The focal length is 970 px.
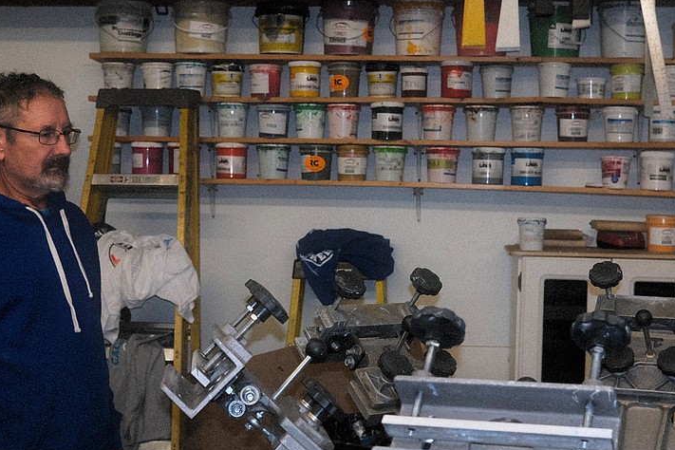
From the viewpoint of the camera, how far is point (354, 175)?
12.9 ft

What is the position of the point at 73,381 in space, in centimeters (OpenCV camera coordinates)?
(-59, 35, 221)

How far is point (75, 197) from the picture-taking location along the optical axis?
4353 mm

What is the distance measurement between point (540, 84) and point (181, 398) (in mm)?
2670

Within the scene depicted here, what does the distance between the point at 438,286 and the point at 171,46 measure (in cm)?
299

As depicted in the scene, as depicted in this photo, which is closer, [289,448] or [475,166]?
[289,448]

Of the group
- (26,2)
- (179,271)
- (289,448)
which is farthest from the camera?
(26,2)

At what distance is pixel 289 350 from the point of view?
364 cm

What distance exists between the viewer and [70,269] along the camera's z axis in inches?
89.1

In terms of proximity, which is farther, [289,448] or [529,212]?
[529,212]

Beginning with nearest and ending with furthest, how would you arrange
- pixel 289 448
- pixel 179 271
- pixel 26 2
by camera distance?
pixel 289 448 < pixel 179 271 < pixel 26 2

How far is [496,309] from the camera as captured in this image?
4.13 meters

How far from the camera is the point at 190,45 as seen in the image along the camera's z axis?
3.93 meters

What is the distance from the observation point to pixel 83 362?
88.2 inches

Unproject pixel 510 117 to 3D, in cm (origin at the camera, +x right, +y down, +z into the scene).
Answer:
(73, -46, 408)

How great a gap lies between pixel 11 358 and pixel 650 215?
8.27 feet

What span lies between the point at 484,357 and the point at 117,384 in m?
1.51

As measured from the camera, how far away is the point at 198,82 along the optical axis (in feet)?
12.9

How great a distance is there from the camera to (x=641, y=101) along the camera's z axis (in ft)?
12.1

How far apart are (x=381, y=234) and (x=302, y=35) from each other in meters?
0.89

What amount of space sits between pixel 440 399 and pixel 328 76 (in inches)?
118

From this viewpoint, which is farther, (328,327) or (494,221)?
(494,221)

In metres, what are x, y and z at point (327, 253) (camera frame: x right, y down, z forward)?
(-0.04, 0.11, 3.82)
